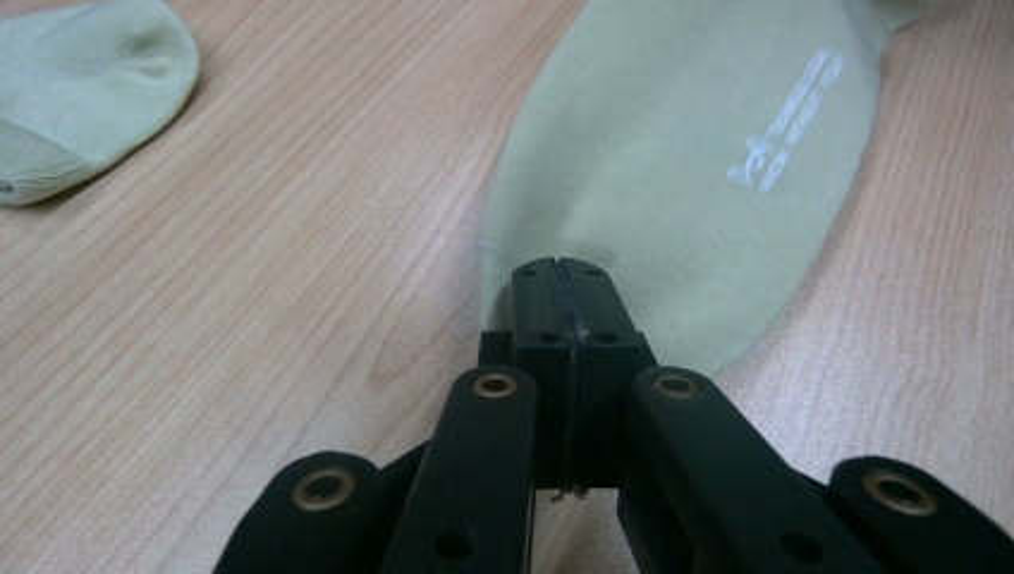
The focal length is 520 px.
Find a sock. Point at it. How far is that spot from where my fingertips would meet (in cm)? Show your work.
Where the fingertips would meet: pixel (551, 321), depth ~ 11.4 cm
Sock: pixel (680, 154), depth ~ 11.8 cm
Forward = object depth - fingertip depth = 11.8 - 11.4 = 0.4 cm
Right of the fingertips ~ 3.0 cm
Down from the fingertips ~ -3.8 cm
Straight-line distance = sqrt(forward**2 + right**2 + down**2) = sqrt(0.4**2 + 3.0**2 + (-3.8)**2) = 4.9 cm
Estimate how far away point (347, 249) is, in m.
0.126
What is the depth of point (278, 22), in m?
0.170
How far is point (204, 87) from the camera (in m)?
0.157
